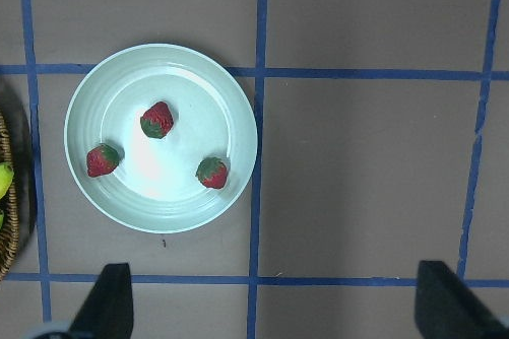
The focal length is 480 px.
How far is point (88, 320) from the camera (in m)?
0.111
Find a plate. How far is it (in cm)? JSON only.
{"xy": [104, 202], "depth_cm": 50.0}
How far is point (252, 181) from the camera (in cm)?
51.8
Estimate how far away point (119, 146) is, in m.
0.504
